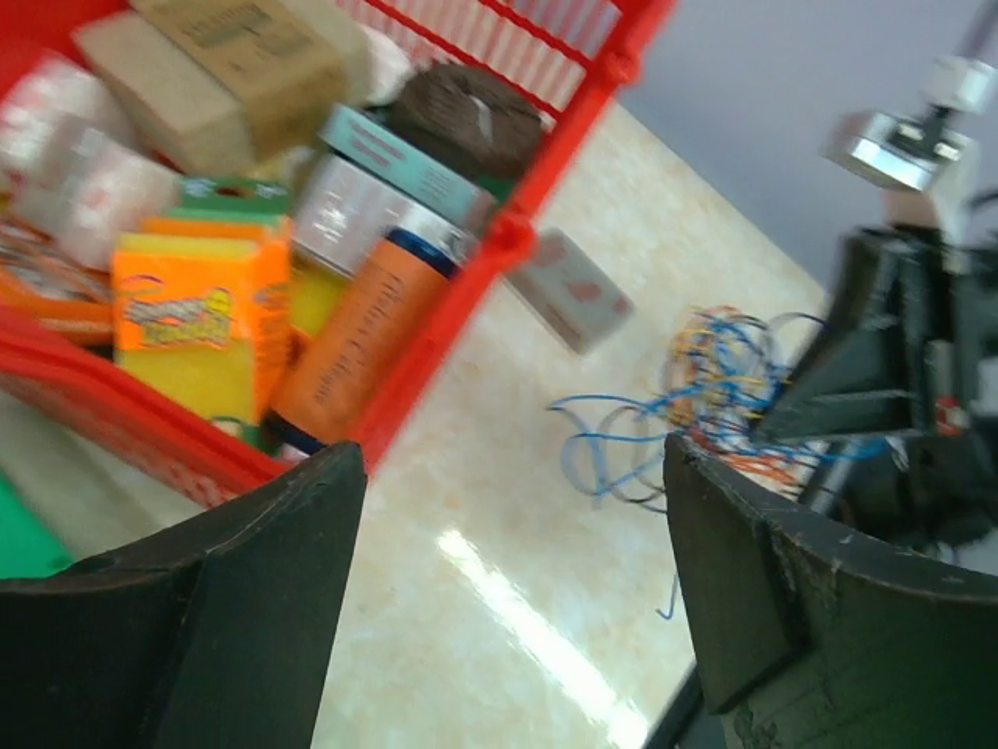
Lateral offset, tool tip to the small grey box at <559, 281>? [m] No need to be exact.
right by 0.04 m
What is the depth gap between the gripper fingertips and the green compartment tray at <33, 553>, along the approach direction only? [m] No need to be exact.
0.05 m
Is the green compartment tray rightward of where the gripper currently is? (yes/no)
no
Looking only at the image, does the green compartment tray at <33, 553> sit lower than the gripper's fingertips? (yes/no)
yes
